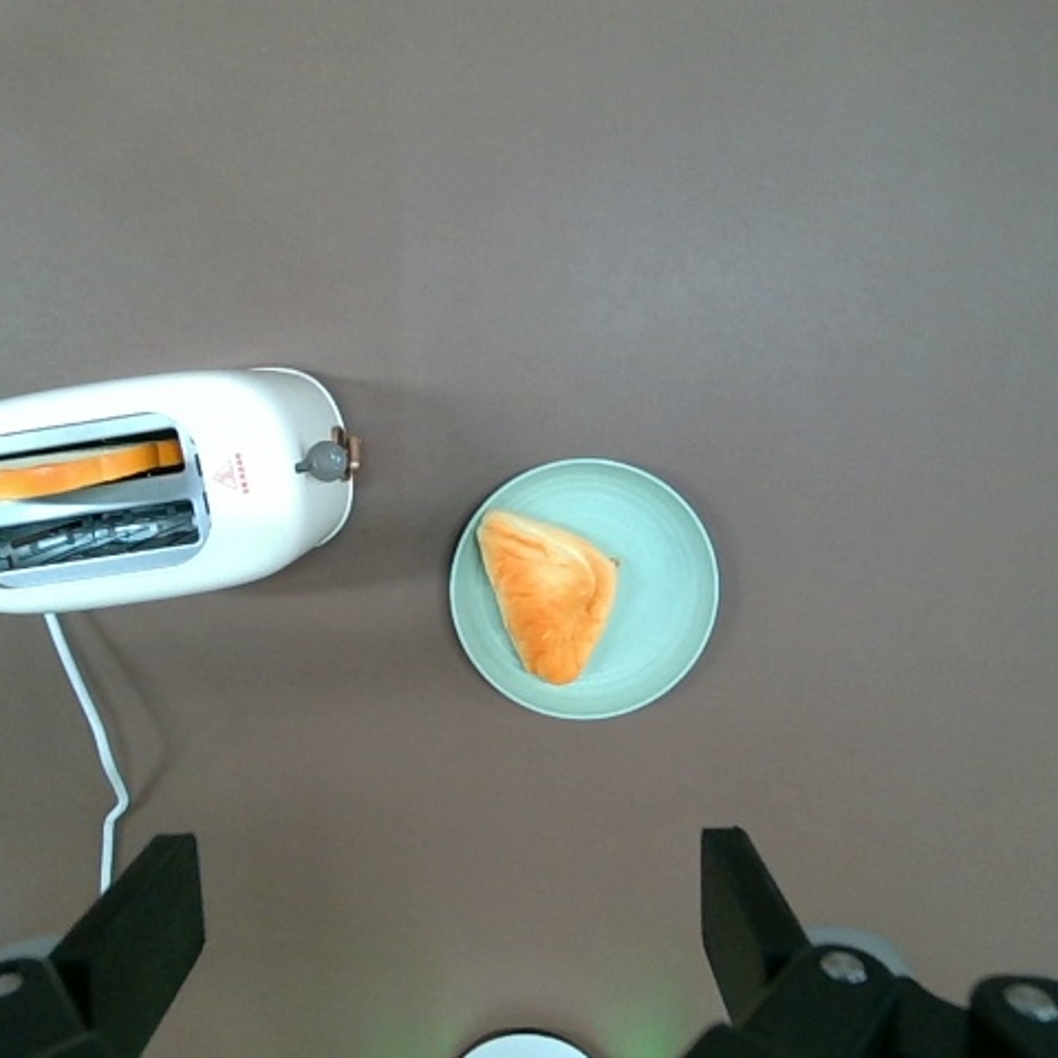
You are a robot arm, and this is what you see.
From the camera's view, is the claim 'the triangular pastry at (554, 583) is not left of the toaster at (181, 483)' mistaken? -> no
If you numbered the toaster at (181, 483) and the triangular pastry at (554, 583) from left to right, which would get number 1: the triangular pastry at (554, 583) or the toaster at (181, 483)? -> the toaster
If someone subtracted the length of the pale green plate at (618, 505) from the length of the triangular pastry at (554, 583) and got a negative number, did they make an error? -> no
